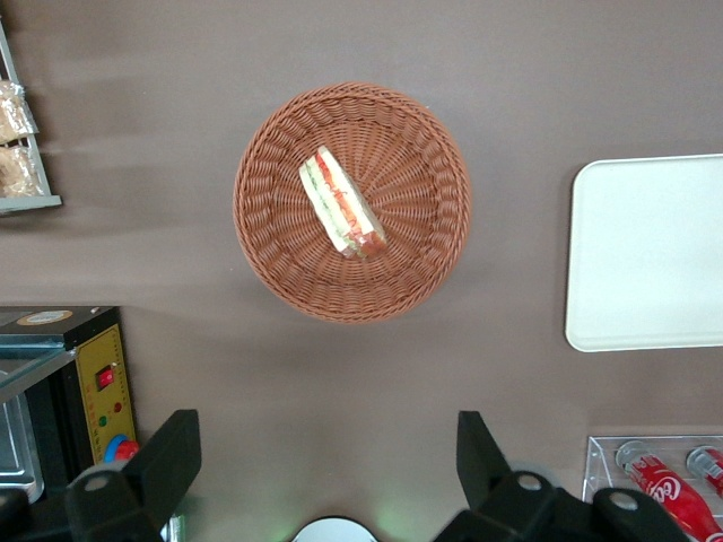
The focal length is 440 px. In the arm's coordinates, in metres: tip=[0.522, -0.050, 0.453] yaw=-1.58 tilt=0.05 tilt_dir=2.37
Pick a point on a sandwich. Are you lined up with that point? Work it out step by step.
Sandwich: at (342, 207)
Going straight down, the gripper lands at: (364, 250)
Offset right in the picture ≈ -0.021 m
Offset up in the picture ≈ 0.063 m
Picture right, in the arm's axes = (cos(yaw), sin(yaw)) = (cos(-1.58), sin(-1.58)) = (-0.009, -1.000)
Picture up, in the arm's axes = (-sin(yaw), cos(yaw)) = (1.000, -0.009)
Move = offset right * picture right + offset up * picture up = -0.021 * (-0.009, -1.000) + 0.063 * (1.000, -0.009) = (0.063, 0.020) m
New position = tip + move = (0.522, -0.050) + (0.063, 0.020) = (0.585, -0.030) m
Length of the move = sqrt(0.063^2 + 0.020^2) = 0.066 m
Lined up (within 0.02 m)? 0.066 >= 0.02, so no
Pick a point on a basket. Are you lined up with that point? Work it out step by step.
Basket: at (267, 242)
Going straight down, the gripper lands at: (364, 250)
Offset right in the picture ≈ -0.127 m
Offset up in the picture ≈ 0.015 m
Picture right, in the arm's axes = (cos(yaw), sin(yaw)) = (cos(-1.58), sin(-1.58)) = (-0.009, -1.000)
Picture up, in the arm's axes = (-sin(yaw), cos(yaw)) = (1.000, -0.009)
Move = offset right * picture right + offset up * picture up = -0.127 * (-0.009, -1.000) + 0.015 * (1.000, -0.009) = (0.016, 0.127) m
New position = tip + move = (0.522, -0.050) + (0.016, 0.127) = (0.538, 0.077) m
Length of the move = sqrt(0.016^2 + 0.127^2) = 0.128 m
Lined up (within 0.02 m)? 0.128 >= 0.02, so no
